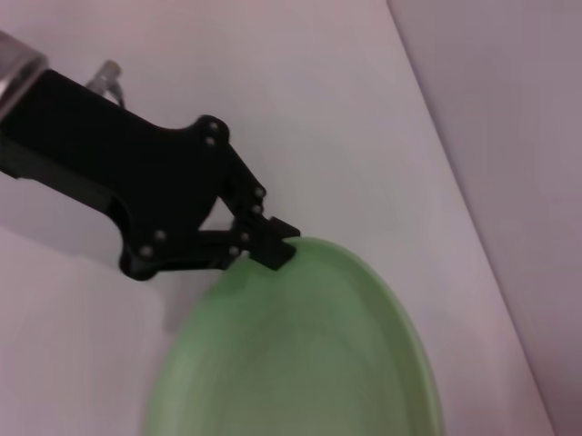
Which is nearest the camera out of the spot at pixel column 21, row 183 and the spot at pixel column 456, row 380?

the spot at pixel column 21, row 183

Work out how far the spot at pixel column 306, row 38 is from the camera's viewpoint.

~553 mm

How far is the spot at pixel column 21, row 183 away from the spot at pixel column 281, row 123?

~216 mm

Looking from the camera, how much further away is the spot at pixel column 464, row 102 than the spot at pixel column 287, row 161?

~74 mm

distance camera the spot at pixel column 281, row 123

~491 mm

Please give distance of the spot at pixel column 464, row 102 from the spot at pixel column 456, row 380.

~269 mm

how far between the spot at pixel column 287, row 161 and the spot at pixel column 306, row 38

~153 mm

